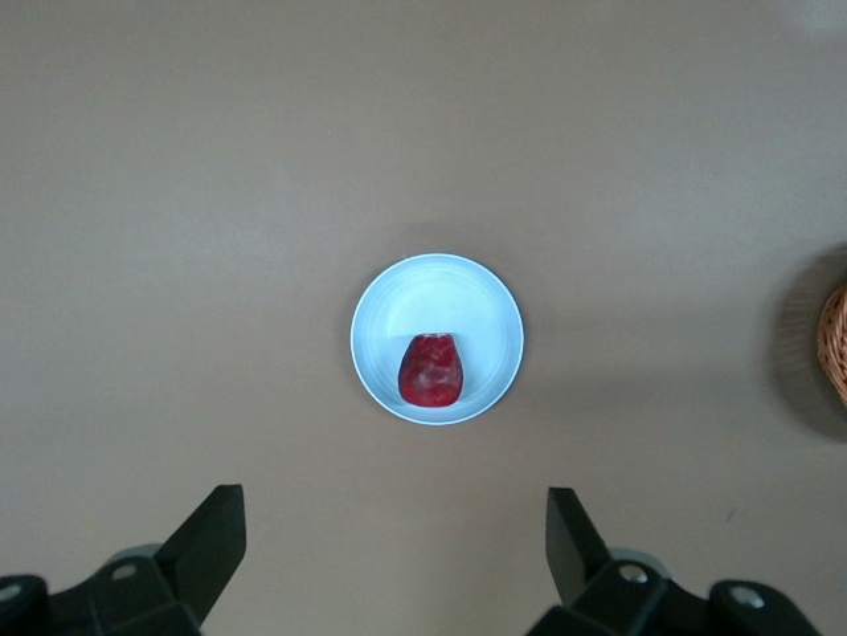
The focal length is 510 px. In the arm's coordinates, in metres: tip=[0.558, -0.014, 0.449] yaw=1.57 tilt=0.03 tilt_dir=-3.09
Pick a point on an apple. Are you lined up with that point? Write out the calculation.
Apple: at (430, 370)
Going straight down, the gripper lands at: (419, 359)
Error right in the picture ≈ 0.012 m
Error up in the picture ≈ -0.010 m
Picture right, in the arm's axes = (cos(yaw), sin(yaw)) = (cos(1.57), sin(1.57)) = (0.001, 1.000)
Picture up, in the arm's axes = (-sin(yaw), cos(yaw)) = (-1.000, 0.001)
Move = error right * picture right + error up * picture up = 0.012 * (0.001, 1.000) + (-0.010) * (-1.000, 0.001) = (0.010, 0.012) m
Target = tip + move = (0.558, -0.014) + (0.010, 0.012) = (0.568, -0.002) m
Length of the move = sqrt(0.010^2 + 0.012^2) = 0.016 m
Lined up (within 0.02 m)? 0.016 < 0.02, so yes
